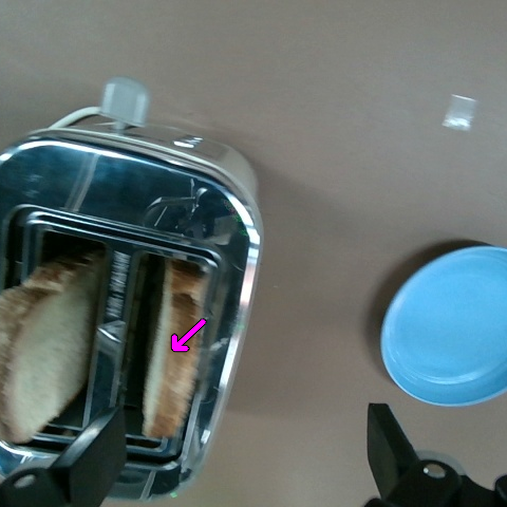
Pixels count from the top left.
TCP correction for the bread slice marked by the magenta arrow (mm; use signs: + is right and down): -44, -8
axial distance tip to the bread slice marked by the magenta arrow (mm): 57
